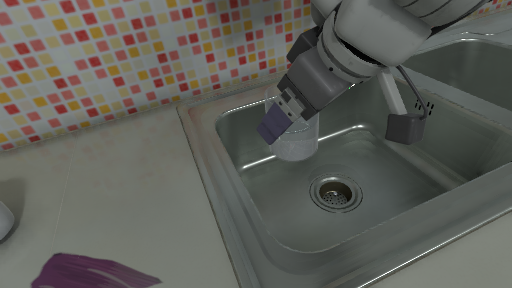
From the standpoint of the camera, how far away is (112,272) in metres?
0.327

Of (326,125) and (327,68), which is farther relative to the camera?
(326,125)

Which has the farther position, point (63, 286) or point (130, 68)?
point (130, 68)

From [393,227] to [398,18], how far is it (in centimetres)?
24.4

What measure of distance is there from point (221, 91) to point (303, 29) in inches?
9.89

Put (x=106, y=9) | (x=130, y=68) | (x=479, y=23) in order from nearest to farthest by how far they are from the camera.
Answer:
(x=106, y=9), (x=130, y=68), (x=479, y=23)

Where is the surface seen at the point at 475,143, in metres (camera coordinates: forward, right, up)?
(0.506, 0.402, 0.001)

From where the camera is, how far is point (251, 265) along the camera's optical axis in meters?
0.317

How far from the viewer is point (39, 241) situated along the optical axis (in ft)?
1.233

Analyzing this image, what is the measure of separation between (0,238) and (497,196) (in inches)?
25.74

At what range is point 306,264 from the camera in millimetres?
312

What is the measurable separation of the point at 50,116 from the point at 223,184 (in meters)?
0.415

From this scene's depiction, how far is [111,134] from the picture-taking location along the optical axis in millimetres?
571

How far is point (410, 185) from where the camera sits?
1.938ft

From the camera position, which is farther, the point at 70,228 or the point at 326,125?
the point at 326,125

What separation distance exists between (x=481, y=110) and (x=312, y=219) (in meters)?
0.365

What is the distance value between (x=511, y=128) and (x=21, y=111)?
88.1cm

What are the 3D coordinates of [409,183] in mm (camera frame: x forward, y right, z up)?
(595, 331, -85)

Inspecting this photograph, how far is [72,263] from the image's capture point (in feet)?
1.124

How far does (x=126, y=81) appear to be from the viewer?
1.919ft

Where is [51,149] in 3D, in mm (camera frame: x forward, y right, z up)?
(553, -409, -11)

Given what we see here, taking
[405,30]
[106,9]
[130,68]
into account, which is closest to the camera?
[405,30]

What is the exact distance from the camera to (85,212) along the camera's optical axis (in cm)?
40.8
